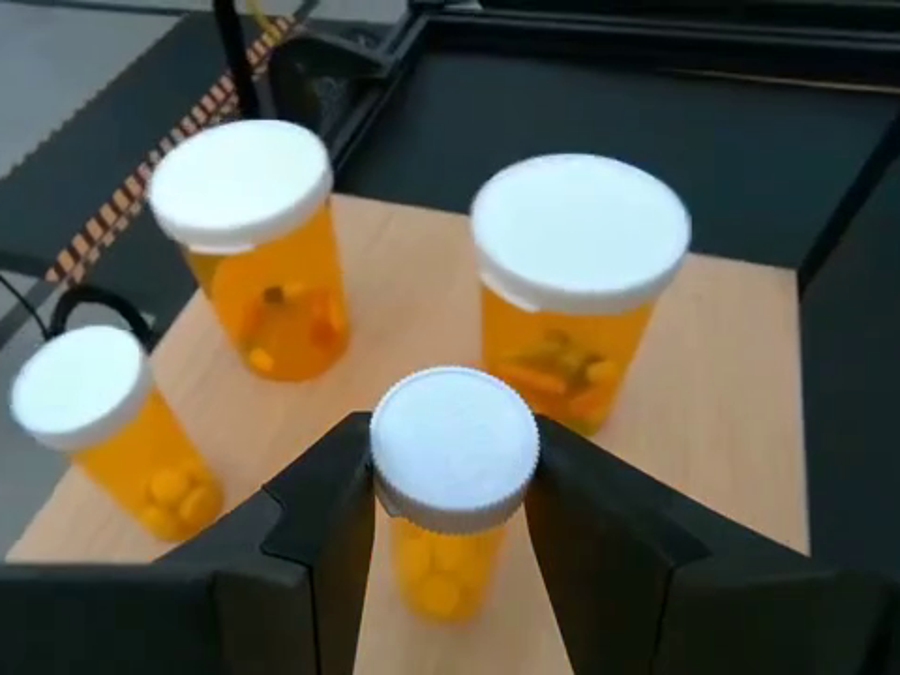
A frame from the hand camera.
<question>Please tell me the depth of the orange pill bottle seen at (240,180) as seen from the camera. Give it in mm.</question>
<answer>149 mm</answer>
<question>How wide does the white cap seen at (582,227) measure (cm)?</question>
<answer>4.4 cm</answer>
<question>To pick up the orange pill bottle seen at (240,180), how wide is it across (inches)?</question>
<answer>1.6 in</answer>
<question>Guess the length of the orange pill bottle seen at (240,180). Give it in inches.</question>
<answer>2.9 in</answer>
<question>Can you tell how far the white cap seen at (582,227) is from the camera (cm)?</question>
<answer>12.7 cm</answer>
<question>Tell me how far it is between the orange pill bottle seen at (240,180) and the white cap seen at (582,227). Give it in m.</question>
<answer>0.081 m</answer>
